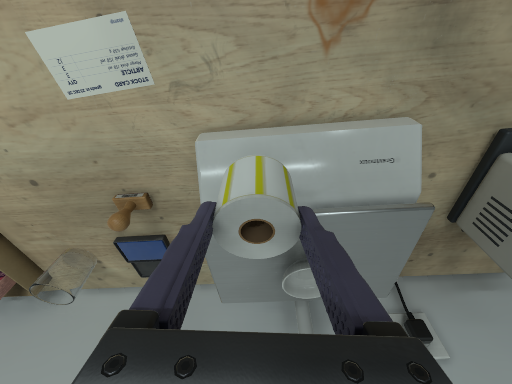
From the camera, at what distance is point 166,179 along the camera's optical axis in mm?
382

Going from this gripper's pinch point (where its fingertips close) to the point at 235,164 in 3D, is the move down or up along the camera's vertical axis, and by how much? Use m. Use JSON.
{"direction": "up", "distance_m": 0.038}

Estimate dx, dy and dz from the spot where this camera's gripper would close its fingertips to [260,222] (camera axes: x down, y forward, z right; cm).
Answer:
(0.7, 0.3, 0.3)

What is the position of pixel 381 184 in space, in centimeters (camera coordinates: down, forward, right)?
(-1.0, 29.1, 16.6)

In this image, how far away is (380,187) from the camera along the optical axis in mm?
291

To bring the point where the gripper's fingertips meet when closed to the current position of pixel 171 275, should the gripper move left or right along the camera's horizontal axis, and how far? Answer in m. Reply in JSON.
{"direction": "left", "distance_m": 0.034}

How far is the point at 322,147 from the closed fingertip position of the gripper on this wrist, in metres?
0.167

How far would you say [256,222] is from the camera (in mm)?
171

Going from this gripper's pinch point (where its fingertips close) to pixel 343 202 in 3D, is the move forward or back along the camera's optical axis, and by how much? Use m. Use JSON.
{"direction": "forward", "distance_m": 0.133}

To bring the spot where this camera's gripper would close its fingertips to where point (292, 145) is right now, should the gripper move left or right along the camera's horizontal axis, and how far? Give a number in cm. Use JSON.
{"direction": "right", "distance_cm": 4.8}

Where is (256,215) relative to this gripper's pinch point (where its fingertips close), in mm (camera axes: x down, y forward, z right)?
(-2, -28, 0)

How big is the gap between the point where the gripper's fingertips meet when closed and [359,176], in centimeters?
18.8

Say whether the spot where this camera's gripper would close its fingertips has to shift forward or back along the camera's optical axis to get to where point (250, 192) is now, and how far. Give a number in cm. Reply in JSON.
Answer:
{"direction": "back", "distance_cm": 3.3}

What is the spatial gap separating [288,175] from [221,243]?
2.85 inches

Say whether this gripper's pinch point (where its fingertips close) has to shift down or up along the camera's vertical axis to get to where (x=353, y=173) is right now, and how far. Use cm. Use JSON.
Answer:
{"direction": "up", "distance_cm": 4.1}

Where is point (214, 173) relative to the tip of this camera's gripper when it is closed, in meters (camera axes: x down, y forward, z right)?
(-0.042, 0.132, -0.057)

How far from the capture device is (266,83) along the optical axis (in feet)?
0.950

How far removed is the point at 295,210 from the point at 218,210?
0.049m

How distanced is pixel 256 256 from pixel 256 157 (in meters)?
0.075

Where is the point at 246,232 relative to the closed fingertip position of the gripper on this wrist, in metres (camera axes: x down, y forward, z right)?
(0.013, -0.008, -0.007)
